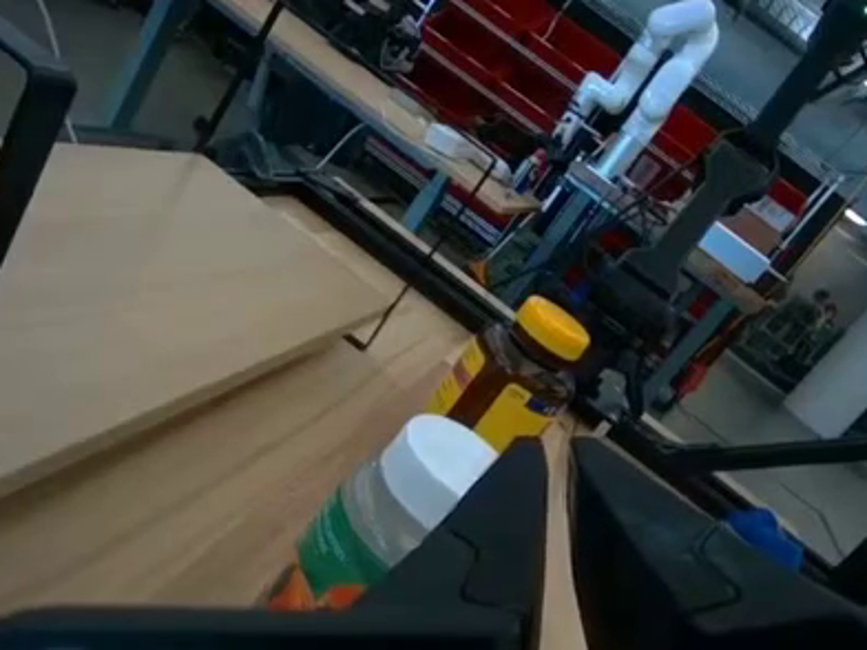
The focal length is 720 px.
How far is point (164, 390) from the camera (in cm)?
30.6
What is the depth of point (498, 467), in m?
0.092
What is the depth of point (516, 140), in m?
2.774
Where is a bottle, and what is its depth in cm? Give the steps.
Position in the image: (505, 390)
Edges: (469, 343), (562, 408)
Apparent size = √((562 − 469)² + (408 − 343)²) = 113 px
Actual size ≈ 7.0 cm
Distance = focal length × actual size / apparent size = 720 × 7.0 / 113 = 44.6 cm
